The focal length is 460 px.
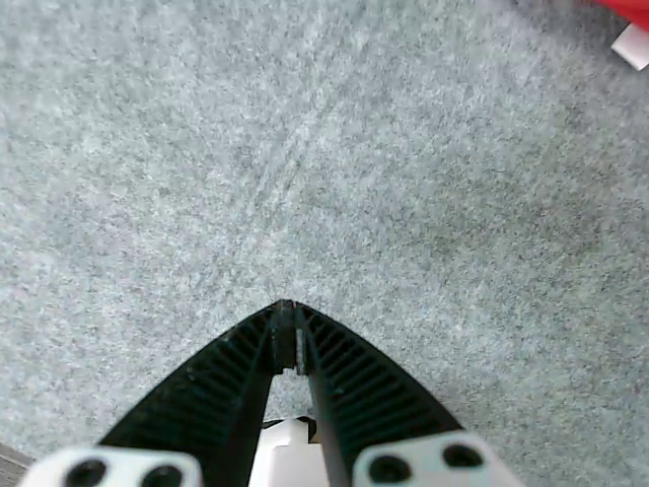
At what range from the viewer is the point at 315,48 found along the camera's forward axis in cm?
16.7

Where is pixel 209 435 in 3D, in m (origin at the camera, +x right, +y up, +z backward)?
(-0.018, -0.035, -0.082)

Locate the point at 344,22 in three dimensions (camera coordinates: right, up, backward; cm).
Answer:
(1.1, 7.7, -16.4)

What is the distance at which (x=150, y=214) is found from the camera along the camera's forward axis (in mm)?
188

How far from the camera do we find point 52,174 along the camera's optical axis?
185 mm

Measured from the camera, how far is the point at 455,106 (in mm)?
173

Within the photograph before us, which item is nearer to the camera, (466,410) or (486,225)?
(486,225)

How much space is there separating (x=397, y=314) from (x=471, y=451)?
4.80 inches

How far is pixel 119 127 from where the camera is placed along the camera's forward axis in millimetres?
178

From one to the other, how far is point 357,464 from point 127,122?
15.3cm

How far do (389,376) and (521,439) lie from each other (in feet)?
0.522

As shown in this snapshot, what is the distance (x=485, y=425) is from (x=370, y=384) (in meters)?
0.149

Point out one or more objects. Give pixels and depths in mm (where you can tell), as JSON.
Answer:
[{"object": "white tag", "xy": [631, 46], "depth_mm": 164}, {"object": "red shirt", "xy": [616, 7]}]

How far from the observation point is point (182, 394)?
9.3 cm

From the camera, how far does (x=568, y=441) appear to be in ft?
0.715

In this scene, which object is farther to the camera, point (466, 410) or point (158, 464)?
point (466, 410)

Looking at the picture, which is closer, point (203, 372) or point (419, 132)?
point (203, 372)

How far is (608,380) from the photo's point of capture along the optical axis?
208 millimetres
